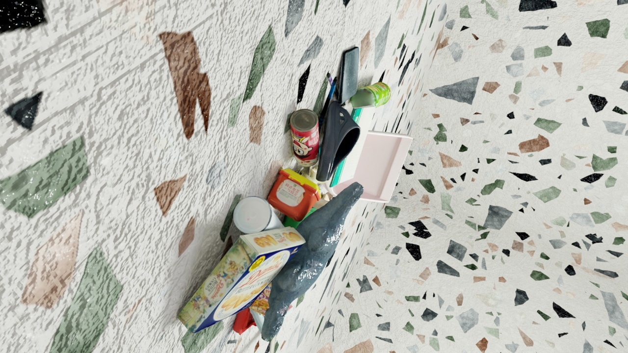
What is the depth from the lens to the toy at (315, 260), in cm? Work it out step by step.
Edge pixels: (340, 192), (269, 341)
True size across the line of sight ≈ 32.5 cm
Size in the image = √((340 − 269)² + (341 − 192)²) = 165 px
Focal length ≈ 450 px
Distance from the camera = focal length × true size ÷ size in the image = 450 × 32.5 ÷ 165 = 88.6 cm
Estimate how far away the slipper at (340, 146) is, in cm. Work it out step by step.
Edge pixels: (336, 101), (325, 181)
True size across the line of sight ≈ 18.2 cm
Size in the image = √((336 − 325)² + (181 − 101)²) = 81 px
Distance from the camera = focal length × true size ÷ size in the image = 450 × 18.2 ÷ 81 = 101.1 cm
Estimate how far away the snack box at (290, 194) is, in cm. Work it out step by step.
Edge pixels: (278, 173), (319, 199)
True size across the line of sight ≈ 9.9 cm
Size in the image = √((319 − 278)² + (199 − 173)²) = 49 px
Distance from the camera = focal length × true size ÷ size in the image = 450 × 9.9 ÷ 49 = 90.9 cm
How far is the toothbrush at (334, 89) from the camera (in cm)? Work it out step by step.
Edge pixels: (329, 73), (329, 101)
True size across the line of sight ≈ 6.6 cm
Size in the image = 101 − 73 = 28 px
Distance from the camera = focal length × true size ÷ size in the image = 450 × 6.6 ÷ 28 = 106.1 cm
